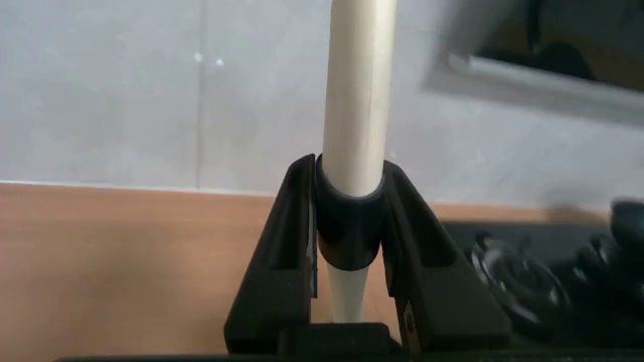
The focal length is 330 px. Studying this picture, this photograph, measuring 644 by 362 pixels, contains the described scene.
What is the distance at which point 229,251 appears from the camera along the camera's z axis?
1.875 feet

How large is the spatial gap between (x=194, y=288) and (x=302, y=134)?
1.132ft

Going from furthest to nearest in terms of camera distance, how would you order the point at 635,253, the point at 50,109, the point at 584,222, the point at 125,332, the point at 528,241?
1. the point at 584,222
2. the point at 528,241
3. the point at 635,253
4. the point at 50,109
5. the point at 125,332

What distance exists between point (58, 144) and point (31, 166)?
7.2cm

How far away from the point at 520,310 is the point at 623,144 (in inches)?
26.71

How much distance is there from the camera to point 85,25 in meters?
0.467

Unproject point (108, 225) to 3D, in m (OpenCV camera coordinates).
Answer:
(-0.358, 0.073, 0.548)

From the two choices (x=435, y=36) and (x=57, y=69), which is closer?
(x=57, y=69)

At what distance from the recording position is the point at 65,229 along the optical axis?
0.519 metres

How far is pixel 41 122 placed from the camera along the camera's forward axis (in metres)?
0.534

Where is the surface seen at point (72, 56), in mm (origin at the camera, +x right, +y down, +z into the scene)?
(-370, -188, 486)

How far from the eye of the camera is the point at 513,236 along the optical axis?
2.604 ft

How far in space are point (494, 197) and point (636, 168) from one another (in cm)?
49.4

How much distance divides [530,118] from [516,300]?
1.477 feet

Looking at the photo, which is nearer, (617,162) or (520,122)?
(520,122)

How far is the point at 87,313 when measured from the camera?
0.429 m

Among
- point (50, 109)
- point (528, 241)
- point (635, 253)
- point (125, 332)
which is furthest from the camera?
point (528, 241)

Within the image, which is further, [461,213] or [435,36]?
[461,213]

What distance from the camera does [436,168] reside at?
32.50 inches

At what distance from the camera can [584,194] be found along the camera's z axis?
1.039m

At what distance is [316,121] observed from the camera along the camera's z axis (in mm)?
652

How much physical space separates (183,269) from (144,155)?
24.2 centimetres

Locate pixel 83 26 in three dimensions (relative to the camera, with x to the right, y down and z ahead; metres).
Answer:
(-0.341, -0.224, 0.467)
